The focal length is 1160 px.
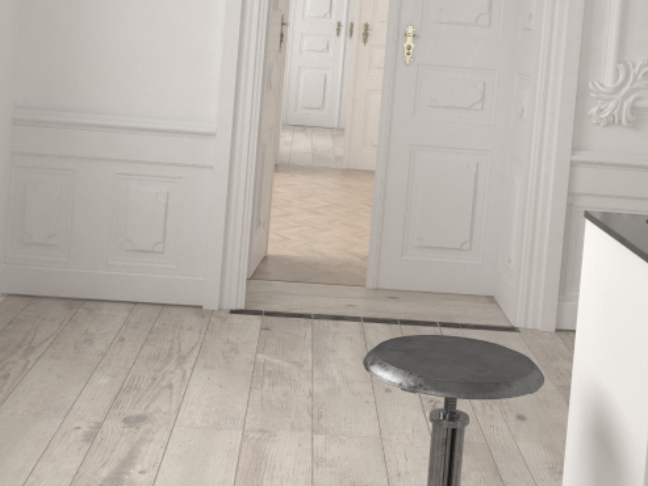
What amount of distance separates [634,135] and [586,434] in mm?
2654

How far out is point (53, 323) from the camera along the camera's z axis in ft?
15.8

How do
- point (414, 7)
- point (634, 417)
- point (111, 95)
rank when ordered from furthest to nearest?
point (414, 7) → point (111, 95) → point (634, 417)

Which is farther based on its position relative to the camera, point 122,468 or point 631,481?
point 122,468

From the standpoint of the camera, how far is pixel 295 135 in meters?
12.9

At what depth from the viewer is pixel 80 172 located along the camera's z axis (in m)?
5.12

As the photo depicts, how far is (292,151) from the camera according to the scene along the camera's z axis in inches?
448

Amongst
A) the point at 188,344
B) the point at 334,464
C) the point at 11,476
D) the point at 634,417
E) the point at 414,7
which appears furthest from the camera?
the point at 414,7

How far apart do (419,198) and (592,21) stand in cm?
126

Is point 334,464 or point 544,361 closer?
point 334,464

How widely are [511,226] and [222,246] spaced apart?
133 centimetres

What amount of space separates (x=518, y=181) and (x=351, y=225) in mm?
2358

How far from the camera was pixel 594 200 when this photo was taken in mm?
5166

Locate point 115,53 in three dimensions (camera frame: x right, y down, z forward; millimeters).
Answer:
(-907, -822, 5033)

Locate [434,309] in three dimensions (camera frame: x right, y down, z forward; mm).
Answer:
(516, 305, 5494)

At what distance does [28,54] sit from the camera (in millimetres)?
5027

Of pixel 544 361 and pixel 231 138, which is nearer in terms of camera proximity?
pixel 544 361

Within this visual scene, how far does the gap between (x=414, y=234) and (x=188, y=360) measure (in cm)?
169

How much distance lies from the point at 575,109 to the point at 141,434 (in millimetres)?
2473

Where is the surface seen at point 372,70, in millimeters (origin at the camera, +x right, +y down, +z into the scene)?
(429, -1527, 10222)

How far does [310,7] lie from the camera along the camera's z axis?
45.6ft

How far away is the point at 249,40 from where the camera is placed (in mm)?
5011

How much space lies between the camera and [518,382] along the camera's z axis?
8.18ft
